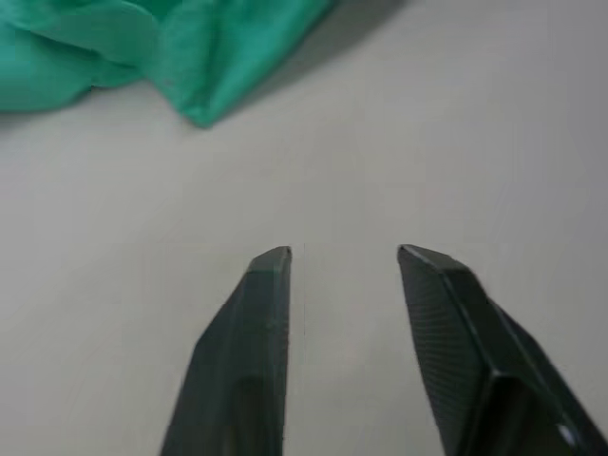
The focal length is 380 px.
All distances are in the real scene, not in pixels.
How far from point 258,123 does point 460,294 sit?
0.182m

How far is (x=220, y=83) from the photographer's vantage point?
0.778ft

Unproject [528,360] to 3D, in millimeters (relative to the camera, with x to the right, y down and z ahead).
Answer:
(36, 21, 59)

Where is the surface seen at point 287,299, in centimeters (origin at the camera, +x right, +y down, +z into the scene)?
(-0.4, 1.6, 8.2)

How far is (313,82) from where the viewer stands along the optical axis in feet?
0.721

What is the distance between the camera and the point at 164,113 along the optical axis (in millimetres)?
253

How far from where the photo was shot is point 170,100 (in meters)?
0.247

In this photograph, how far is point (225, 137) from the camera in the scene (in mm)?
229

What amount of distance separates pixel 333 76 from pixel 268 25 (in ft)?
0.190

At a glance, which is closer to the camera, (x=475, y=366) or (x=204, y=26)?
(x=475, y=366)

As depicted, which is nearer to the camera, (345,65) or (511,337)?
(511,337)

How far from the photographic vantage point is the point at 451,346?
0.066m

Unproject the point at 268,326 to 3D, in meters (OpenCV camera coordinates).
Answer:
(-0.006, 0.017, 0.063)

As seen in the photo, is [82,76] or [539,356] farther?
[82,76]

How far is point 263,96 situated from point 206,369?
19.8cm

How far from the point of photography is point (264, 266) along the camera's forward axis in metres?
0.079

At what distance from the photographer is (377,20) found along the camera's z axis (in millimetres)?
220

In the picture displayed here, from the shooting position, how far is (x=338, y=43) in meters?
0.224

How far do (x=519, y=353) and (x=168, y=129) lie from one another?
0.241 metres

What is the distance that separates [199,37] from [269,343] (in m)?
0.229
